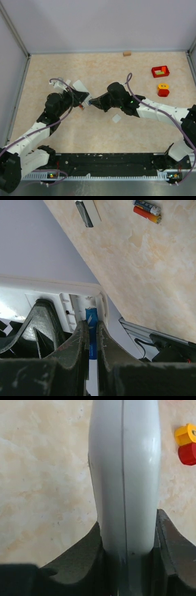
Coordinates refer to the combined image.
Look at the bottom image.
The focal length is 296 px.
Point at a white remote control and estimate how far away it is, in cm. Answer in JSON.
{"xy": [124, 444], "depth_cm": 6.8}
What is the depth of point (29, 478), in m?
0.31
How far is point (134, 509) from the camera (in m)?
0.08
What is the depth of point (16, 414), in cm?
31.9
